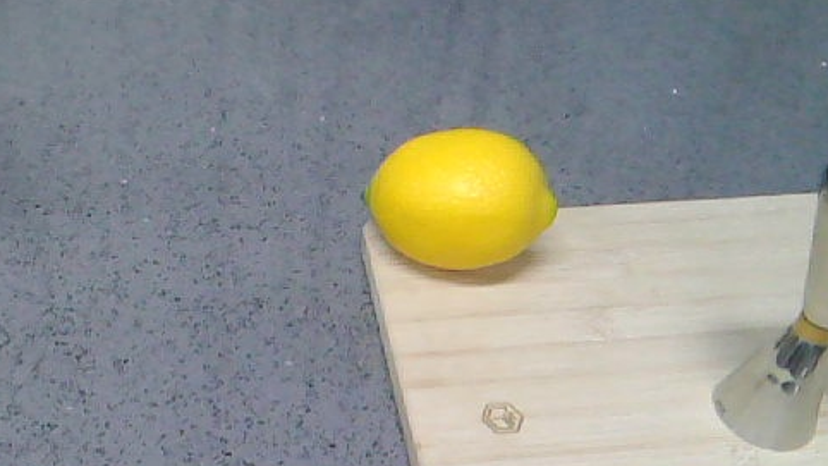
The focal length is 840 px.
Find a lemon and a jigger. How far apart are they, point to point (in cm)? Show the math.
Lemon: at (461, 196), depth ~ 38.2 cm
Jigger: at (770, 398), depth ~ 34.8 cm
Difference across the image ~ 14.7 cm
Depth difference = 38.2 - 34.8 = 3.4 cm
Straight-line distance = sqrt(difference across the image**2 + depth difference**2) = sqrt(14.7**2 + 3.4**2) = 15.1 cm
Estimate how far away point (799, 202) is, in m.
0.474
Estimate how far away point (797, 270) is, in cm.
43.3
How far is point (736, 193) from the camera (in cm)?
50.8
